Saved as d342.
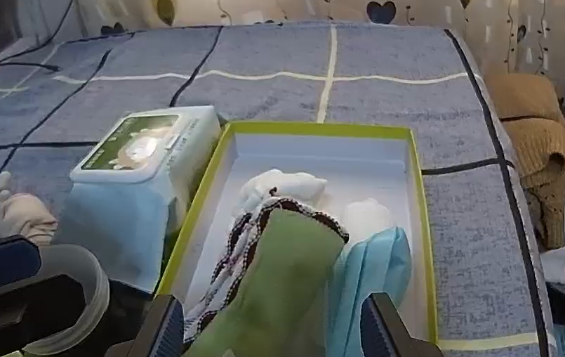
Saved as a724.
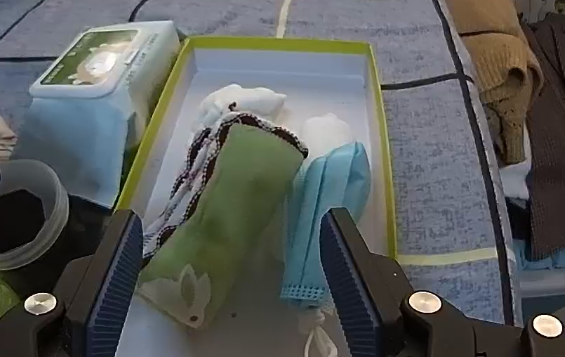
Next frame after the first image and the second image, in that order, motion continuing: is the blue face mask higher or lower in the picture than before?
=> higher
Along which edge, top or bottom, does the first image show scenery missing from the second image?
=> top
